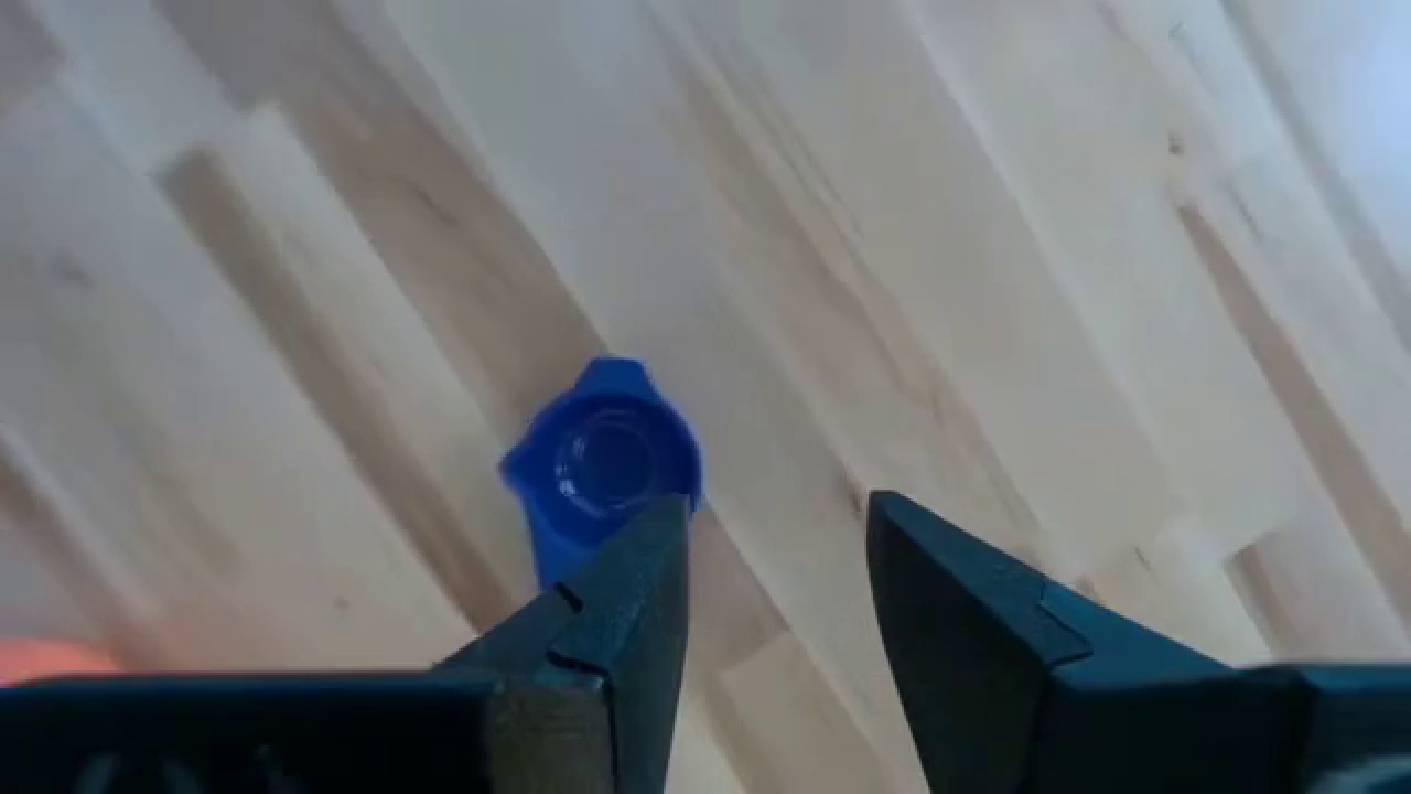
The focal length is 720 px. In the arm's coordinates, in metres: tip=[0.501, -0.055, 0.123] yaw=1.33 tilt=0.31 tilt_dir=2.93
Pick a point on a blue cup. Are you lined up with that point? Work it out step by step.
Blue cup: pixel (605, 455)
Going straight down, the gripper lands at: (756, 435)
Error right in the picture ≈ -0.047 m
Error up in the picture ≈ -0.005 m
Picture right, in the arm's axes = (cos(yaw), sin(yaw)) = (cos(1.33), sin(1.33)) = (0.238, 0.971)
Picture up, in the arm's axes = (-sin(yaw), cos(yaw)) = (-0.971, 0.238)
Move = error right × picture right + error up × picture up = -0.047 × (0.238, 0.971) + (-0.005) × (-0.971, 0.238) = (-0.006, -0.047) m
Target = tip + move = (0.501, -0.055) + (-0.006, -0.047) = (0.495, -0.102) m
Distance to move = √((-0.006)² + (-0.047)²) = 0.047 m
Lined up (within 0.02 m)? 0.047 ≥ 0.02, so no
